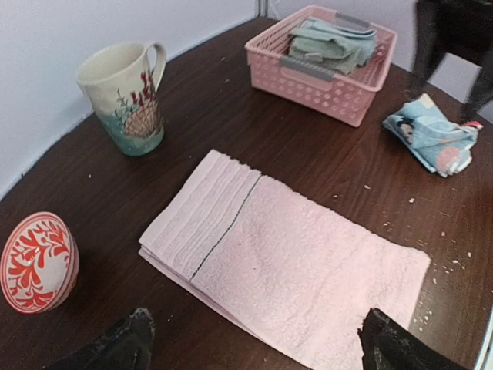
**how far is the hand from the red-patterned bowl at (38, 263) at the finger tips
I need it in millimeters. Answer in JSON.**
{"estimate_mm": 300}

